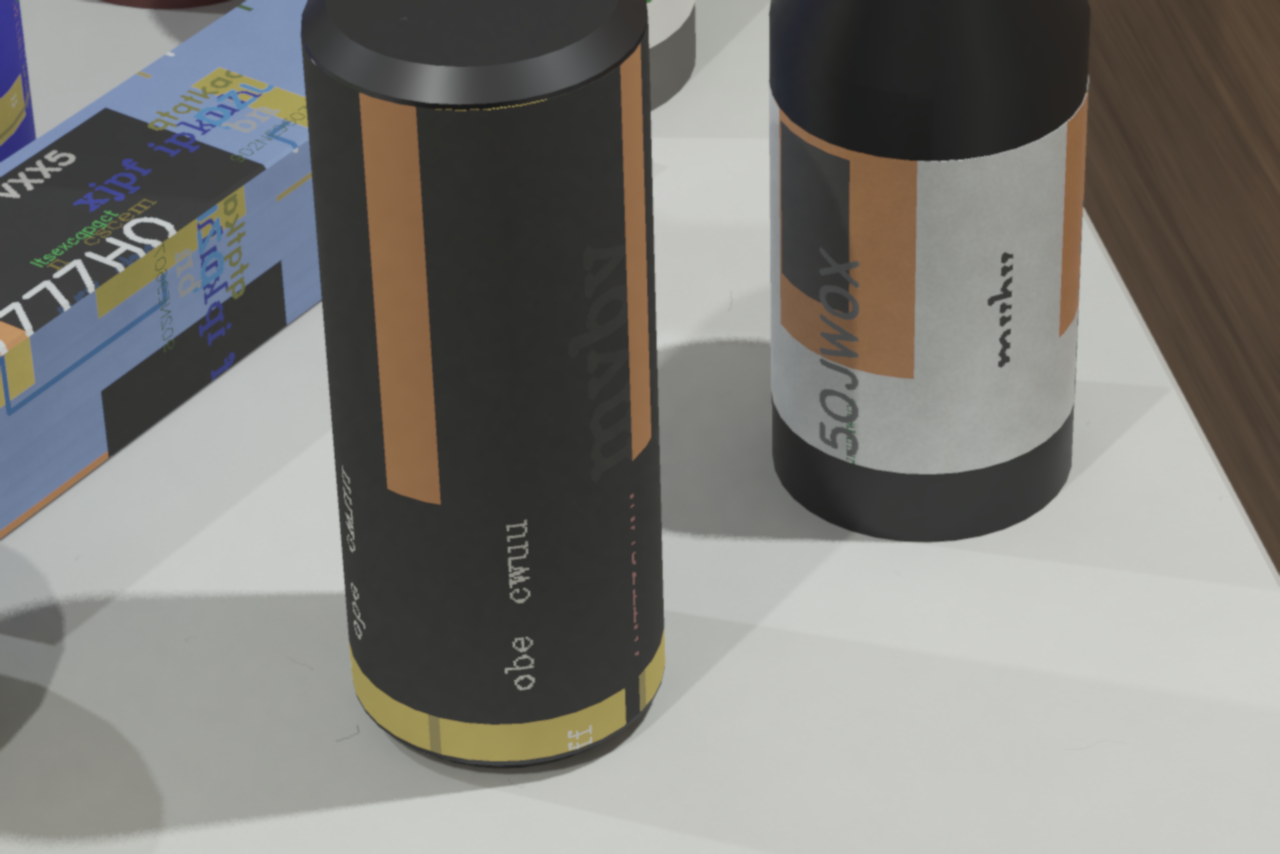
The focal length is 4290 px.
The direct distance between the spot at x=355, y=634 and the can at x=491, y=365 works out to 7.1 cm.
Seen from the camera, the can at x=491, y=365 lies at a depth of 65.9 cm.
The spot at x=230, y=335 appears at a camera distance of 80.4 cm.
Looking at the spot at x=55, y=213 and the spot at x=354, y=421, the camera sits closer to the spot at x=354, y=421.
